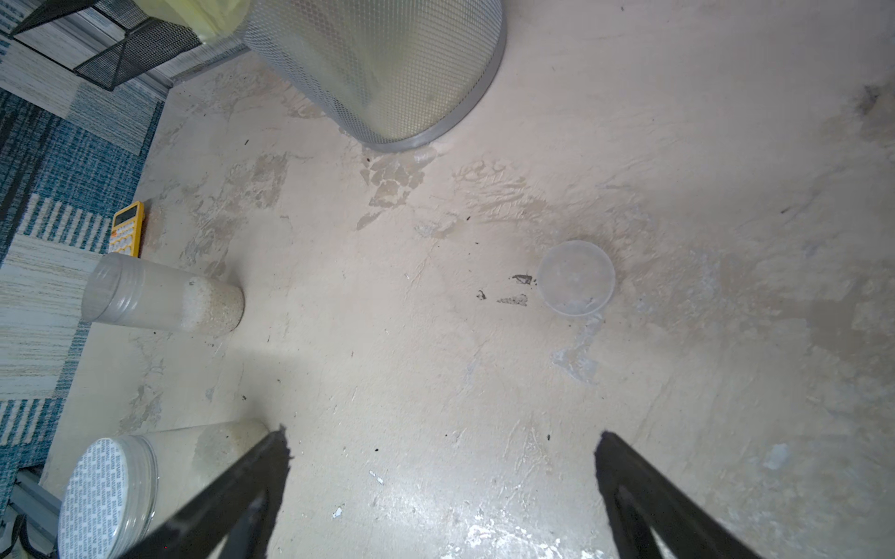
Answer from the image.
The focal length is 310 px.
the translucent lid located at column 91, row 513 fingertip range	0.302 meters
